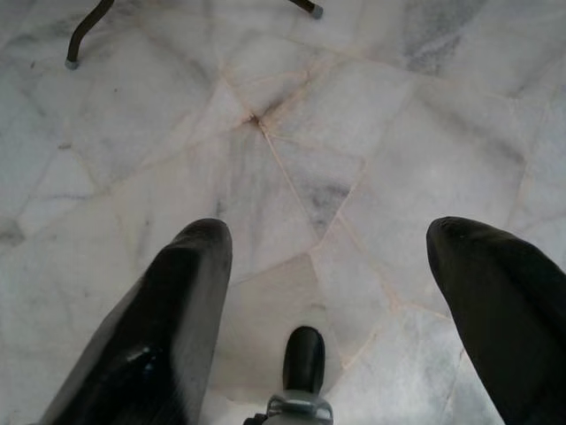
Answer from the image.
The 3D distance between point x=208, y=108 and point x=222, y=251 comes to 79.1 cm.
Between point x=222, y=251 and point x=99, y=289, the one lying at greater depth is point x=99, y=289.
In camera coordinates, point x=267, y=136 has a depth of 77.7 cm.
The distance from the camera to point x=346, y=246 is 68.6 cm.
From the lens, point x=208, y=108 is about 82.3 cm away.
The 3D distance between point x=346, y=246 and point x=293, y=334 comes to 18.9 cm.
